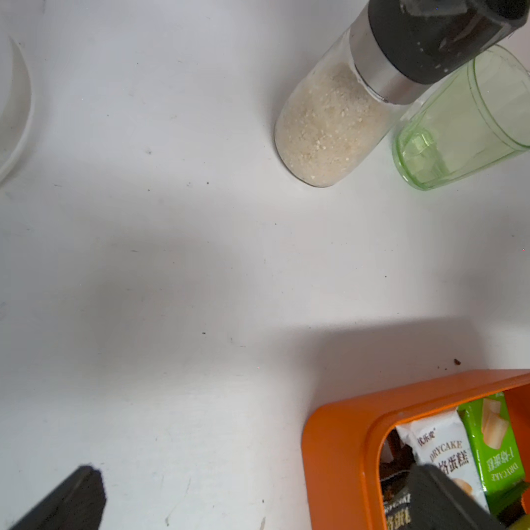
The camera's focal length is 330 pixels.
fingertip distance (the translucent green cup near (479, 122)) (millimetres) = 236
the green packet near (486, 418) distance from fingertips (millimetres) = 213
forward distance from the fingertips along the gripper's axis to the white packet near (436, 437) (millimetres) = 73
